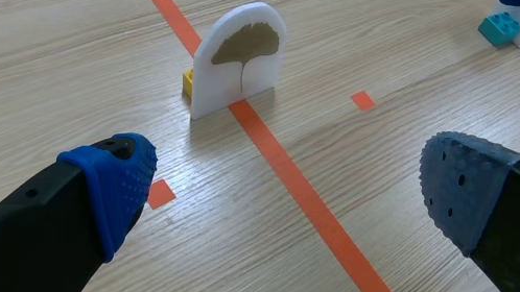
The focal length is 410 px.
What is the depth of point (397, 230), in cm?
33.1
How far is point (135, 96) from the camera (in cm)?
36.4
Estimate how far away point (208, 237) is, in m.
0.302
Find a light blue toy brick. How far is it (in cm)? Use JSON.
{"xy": [499, 27], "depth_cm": 48.3}
